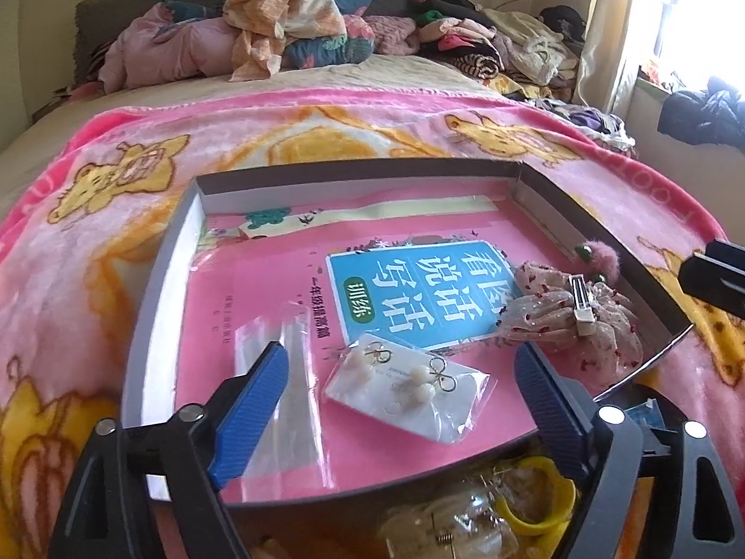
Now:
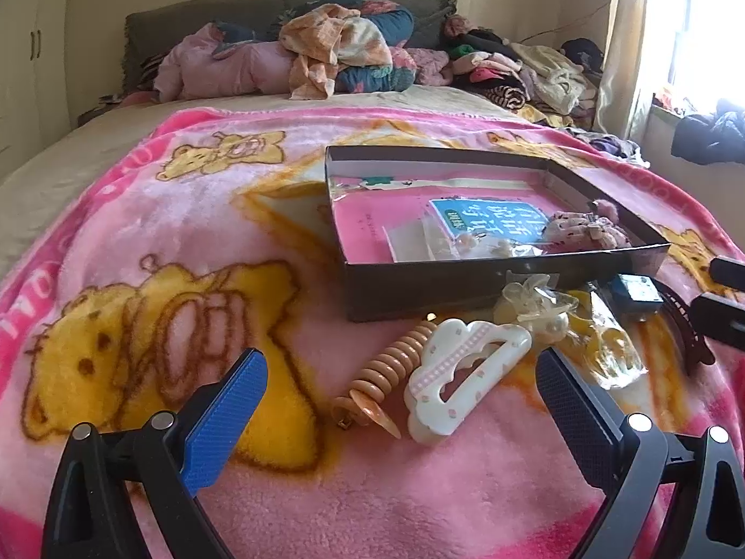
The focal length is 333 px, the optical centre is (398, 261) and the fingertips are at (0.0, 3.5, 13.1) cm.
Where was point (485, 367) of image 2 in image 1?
out of view
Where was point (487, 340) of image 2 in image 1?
out of view
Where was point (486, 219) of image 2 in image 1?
[410, 293]
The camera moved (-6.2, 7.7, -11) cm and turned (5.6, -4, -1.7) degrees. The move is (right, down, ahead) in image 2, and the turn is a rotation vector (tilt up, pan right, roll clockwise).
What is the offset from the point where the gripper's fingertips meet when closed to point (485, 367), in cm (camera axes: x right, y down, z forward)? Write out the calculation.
Same point in image 1: out of view, so can't triangulate
Estimated depth ≈ 14.4 cm
Right of the camera ≈ 4.0 cm
Down from the camera ≈ 4.9 cm
From the fingertips = (right, down, depth) - fingertips = (4.0, 4.9, 14.4) - (0.0, 3.5, 13.1) = (4.0, 1.4, 1.3) cm
Would the fingertips close on that exact spot? maybe
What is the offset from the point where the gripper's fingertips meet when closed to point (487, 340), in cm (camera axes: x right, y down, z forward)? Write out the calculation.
Same point in image 1: out of view, so can't triangulate
Estimated depth ≈ 15.9 cm
Right of the camera ≈ 4.5 cm
Down from the camera ≈ 4.0 cm
From the fingertips = (right, down, depth) - fingertips = (4.5, 4.0, 15.9) - (0.0, 3.5, 13.1) = (4.5, 0.5, 2.8) cm
Would the fingertips close on that exact spot? no
